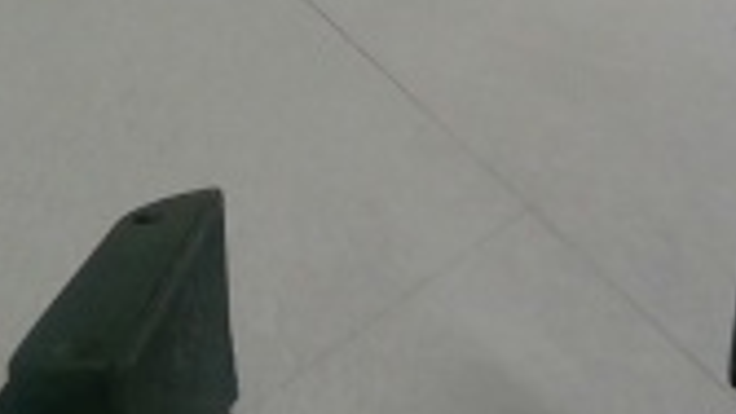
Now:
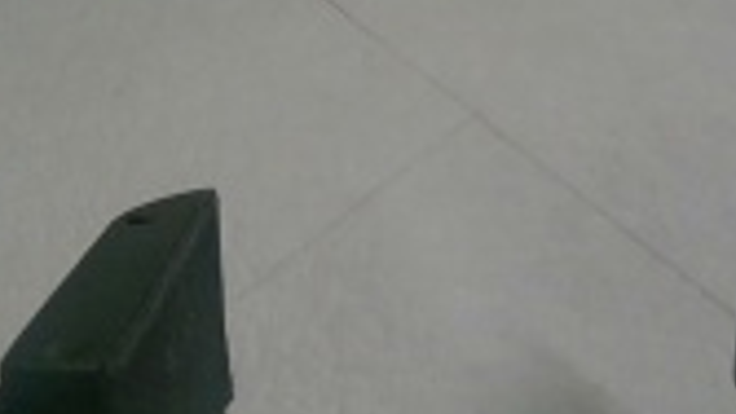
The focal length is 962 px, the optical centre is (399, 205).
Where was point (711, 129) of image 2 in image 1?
out of view
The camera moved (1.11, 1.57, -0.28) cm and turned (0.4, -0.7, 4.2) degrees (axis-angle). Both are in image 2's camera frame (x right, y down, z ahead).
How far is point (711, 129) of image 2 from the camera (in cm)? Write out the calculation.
Same point in image 1: out of view, so can't triangulate
Depth ≈ 16.3 cm
